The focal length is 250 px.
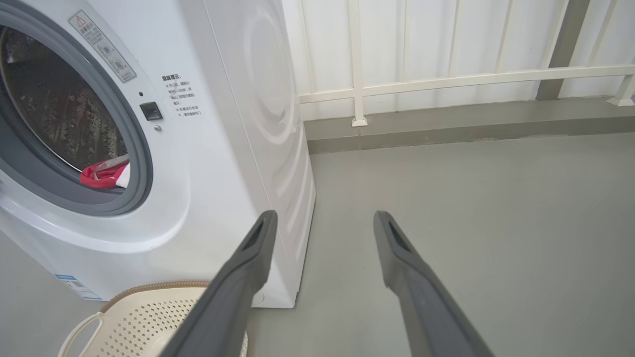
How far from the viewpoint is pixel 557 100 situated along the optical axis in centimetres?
102.5

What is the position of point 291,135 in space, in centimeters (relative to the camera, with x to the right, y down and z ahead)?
(-6.1, -10.1, 56.9)

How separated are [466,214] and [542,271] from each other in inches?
8.19

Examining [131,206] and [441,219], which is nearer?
[131,206]

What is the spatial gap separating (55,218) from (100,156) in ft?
0.506

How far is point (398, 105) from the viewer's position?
1157mm

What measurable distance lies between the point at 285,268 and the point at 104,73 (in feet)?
1.353

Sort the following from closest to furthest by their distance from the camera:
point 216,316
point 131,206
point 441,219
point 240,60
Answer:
1. point 216,316
2. point 240,60
3. point 131,206
4. point 441,219

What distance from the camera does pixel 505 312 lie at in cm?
45.8

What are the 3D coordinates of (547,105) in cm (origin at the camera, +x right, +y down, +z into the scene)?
(99.0, -31.5, 100.5)

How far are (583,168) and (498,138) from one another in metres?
0.283

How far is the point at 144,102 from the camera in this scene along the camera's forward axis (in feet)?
0.958

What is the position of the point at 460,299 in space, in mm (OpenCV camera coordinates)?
(293, 249, 490)

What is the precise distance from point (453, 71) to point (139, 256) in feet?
3.951

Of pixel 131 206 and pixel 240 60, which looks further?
pixel 131 206

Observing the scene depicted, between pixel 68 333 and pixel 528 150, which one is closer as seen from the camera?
pixel 68 333

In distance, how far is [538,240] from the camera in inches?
22.56

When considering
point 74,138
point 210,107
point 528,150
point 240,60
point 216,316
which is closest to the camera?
point 216,316

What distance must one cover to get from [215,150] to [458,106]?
3.855 ft

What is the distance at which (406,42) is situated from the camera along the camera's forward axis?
37.28 inches

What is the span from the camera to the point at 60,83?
1.600ft

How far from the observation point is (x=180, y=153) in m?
0.320

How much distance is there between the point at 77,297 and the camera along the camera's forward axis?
637 mm
